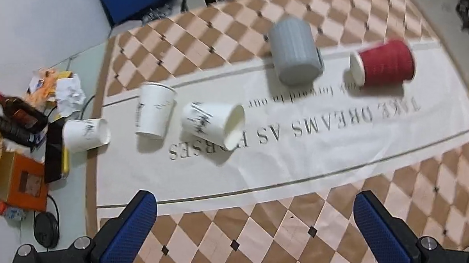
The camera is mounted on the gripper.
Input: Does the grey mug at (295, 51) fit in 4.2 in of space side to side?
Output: Yes.
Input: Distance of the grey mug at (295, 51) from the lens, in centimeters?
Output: Roughly 36.8 cm from the viewpoint.
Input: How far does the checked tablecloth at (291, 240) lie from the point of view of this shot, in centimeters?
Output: That's 31.9 cm.
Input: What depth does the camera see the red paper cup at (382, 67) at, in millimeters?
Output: The depth is 356 mm.
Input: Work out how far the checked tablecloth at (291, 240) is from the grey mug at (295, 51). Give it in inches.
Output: They're about 11.5 in apart.
